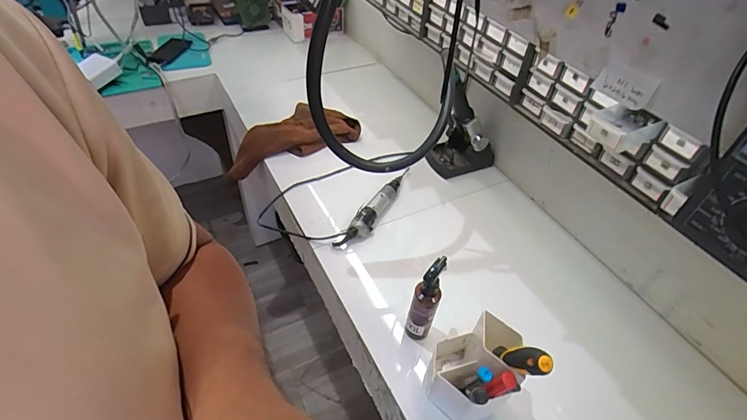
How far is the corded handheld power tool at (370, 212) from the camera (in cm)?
83.2
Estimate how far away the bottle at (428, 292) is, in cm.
59.3
